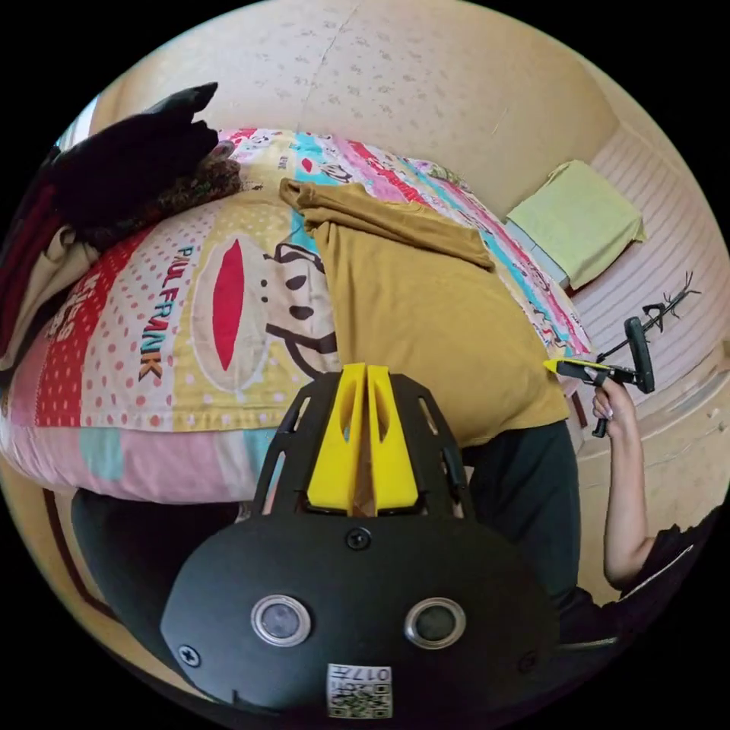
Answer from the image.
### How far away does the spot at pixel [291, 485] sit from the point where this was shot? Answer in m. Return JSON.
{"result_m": 0.06}

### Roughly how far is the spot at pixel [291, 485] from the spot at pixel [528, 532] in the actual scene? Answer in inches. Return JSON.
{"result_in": 17}

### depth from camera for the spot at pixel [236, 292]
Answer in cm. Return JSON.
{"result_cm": 19}

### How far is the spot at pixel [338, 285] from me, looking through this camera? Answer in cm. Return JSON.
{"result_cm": 24}

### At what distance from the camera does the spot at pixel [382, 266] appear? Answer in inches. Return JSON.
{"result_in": 12}

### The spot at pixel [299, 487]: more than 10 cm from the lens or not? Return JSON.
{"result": false}

